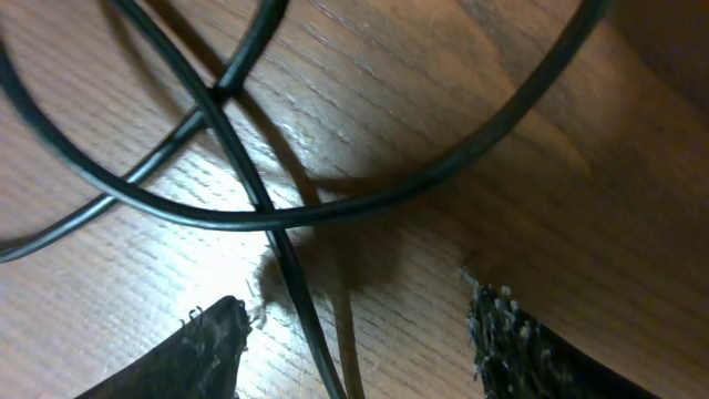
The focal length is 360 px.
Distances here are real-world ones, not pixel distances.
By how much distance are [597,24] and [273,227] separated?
3.26 inches

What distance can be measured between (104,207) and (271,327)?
61 mm

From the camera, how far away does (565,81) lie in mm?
78

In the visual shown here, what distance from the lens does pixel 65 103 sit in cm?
9.8

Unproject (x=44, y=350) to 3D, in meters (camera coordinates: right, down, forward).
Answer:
(-0.110, 0.055, 0.128)

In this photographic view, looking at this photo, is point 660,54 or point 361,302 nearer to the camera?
point 660,54

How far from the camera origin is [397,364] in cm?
10.6

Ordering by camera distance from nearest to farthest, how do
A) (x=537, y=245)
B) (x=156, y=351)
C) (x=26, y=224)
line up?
(x=156, y=351) < (x=537, y=245) < (x=26, y=224)

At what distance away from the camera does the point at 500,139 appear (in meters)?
0.083

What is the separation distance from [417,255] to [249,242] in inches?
1.84

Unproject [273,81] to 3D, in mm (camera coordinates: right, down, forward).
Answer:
(-19, -29, 88)

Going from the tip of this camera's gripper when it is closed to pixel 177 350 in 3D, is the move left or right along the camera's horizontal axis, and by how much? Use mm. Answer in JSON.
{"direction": "left", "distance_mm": 34}

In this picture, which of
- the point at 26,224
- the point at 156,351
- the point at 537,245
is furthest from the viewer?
the point at 26,224

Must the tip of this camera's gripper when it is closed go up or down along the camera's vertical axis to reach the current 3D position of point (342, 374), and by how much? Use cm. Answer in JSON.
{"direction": "down", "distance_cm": 1.9}

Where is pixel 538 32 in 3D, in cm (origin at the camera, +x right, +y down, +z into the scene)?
(4.0, -3.5, 7.6)

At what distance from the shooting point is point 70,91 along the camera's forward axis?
0.319ft

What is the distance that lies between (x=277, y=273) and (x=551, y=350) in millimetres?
69

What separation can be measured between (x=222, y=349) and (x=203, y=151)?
51mm

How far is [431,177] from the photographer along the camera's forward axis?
0.283ft

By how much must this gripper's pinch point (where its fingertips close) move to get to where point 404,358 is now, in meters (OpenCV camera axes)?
(0.016, 0.012, 0.010)

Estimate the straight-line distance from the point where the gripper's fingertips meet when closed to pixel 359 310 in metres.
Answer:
0.009

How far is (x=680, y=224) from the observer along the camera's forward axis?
0.083 meters

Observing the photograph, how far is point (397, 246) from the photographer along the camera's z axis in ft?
0.313

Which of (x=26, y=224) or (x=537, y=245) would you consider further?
(x=26, y=224)

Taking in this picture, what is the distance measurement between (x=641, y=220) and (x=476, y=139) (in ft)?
0.143

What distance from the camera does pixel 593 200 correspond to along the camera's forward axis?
0.084 metres
